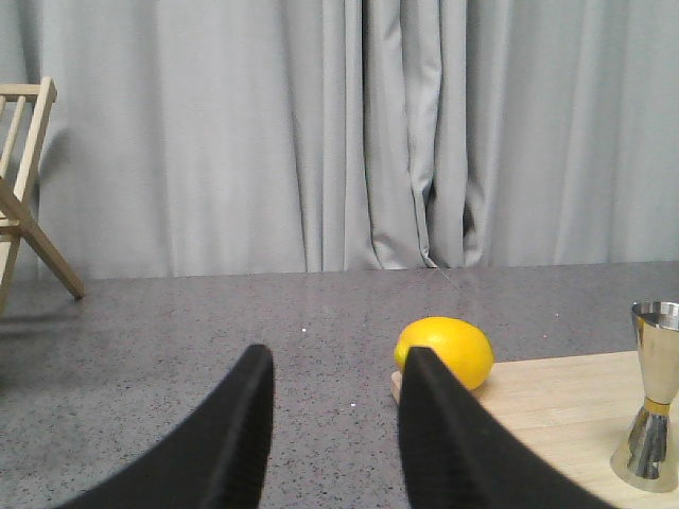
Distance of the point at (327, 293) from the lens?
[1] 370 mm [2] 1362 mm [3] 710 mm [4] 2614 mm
[3]
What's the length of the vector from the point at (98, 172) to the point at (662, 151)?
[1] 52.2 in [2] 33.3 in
[2]
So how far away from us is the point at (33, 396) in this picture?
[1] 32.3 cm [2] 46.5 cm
[2]
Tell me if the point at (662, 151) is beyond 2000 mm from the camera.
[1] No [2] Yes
[1]
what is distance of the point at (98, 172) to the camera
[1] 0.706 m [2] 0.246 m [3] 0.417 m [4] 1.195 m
[1]
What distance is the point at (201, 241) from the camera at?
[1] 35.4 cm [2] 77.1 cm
[2]
